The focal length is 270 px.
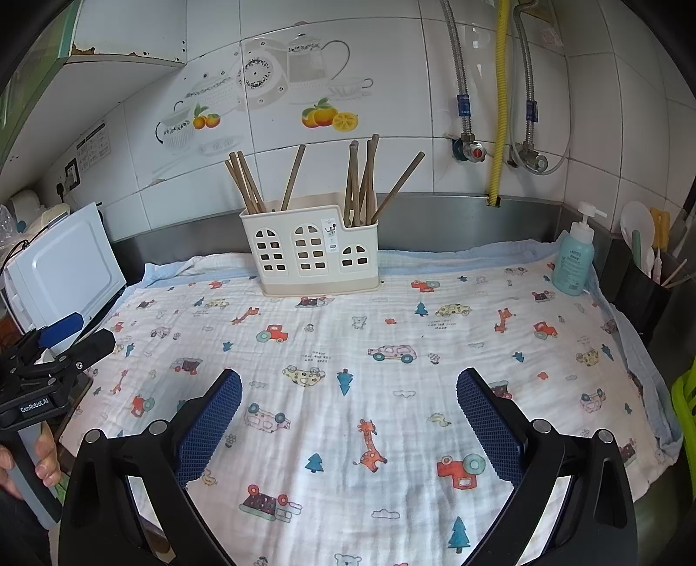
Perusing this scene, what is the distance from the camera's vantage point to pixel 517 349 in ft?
0.92

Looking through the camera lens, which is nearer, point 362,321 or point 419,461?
point 419,461

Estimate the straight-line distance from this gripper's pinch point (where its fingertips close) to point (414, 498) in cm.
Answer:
14.4

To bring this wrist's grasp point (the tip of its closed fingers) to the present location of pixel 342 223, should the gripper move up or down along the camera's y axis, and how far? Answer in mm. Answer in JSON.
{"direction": "up", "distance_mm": 133}

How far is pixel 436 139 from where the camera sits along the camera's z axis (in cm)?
40.5

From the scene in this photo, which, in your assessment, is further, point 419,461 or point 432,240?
point 432,240

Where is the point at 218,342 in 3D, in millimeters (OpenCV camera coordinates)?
(-182, 66, 345)

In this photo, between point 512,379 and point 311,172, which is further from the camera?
point 311,172

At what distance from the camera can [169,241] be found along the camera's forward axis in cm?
51.9

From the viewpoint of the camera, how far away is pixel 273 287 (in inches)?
16.52

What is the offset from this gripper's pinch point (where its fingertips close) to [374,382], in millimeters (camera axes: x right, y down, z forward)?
(28, 55, 146)

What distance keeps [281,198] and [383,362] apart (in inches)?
14.52

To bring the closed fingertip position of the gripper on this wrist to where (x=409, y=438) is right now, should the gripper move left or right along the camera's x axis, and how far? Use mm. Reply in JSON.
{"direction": "right", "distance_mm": 56}

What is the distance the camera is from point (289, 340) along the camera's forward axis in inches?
13.39

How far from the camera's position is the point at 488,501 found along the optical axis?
148mm

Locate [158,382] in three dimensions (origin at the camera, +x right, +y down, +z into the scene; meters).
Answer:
(-0.257, 0.118, 0.284)

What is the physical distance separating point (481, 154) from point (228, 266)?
20.17 inches

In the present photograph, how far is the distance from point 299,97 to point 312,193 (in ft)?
0.62

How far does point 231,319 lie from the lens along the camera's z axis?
15.24 inches

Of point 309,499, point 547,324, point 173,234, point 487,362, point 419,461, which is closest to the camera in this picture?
point 309,499

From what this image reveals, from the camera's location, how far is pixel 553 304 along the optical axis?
1.089ft

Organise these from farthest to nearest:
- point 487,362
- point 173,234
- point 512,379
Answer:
point 173,234, point 487,362, point 512,379

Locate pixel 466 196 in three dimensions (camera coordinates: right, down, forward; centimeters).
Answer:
(22.2, -18.6, 44.0)

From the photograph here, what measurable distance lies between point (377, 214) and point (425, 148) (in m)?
0.20

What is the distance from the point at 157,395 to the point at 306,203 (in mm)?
352

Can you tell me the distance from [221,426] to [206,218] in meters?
0.52

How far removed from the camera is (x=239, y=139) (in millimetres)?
417
